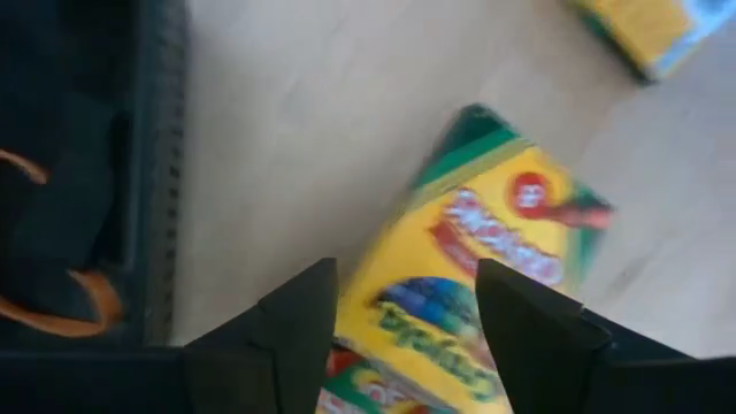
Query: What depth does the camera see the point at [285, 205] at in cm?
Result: 14.4
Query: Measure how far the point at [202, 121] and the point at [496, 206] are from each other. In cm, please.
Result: 11.5
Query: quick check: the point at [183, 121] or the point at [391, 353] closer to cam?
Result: point at [391, 353]
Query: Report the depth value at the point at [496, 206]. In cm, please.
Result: 13.4
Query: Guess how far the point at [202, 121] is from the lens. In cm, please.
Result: 14.2
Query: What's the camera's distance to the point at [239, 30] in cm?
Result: 14.5
